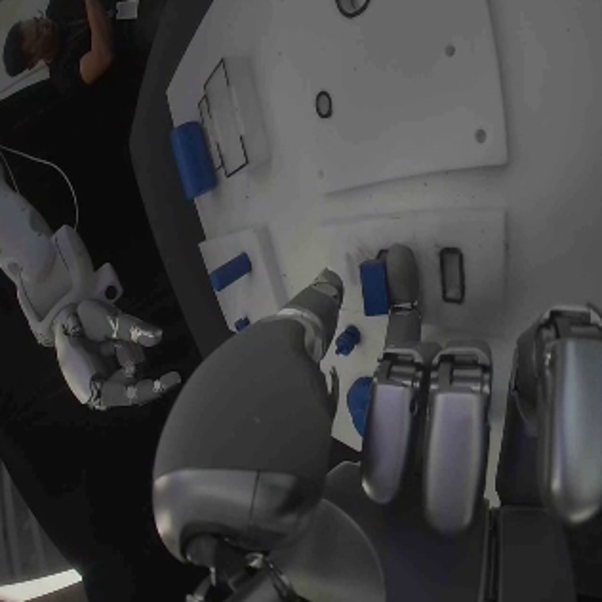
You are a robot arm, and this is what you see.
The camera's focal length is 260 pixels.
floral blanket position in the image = Not in view
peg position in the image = x=374, y=282
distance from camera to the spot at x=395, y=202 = 12.9 cm
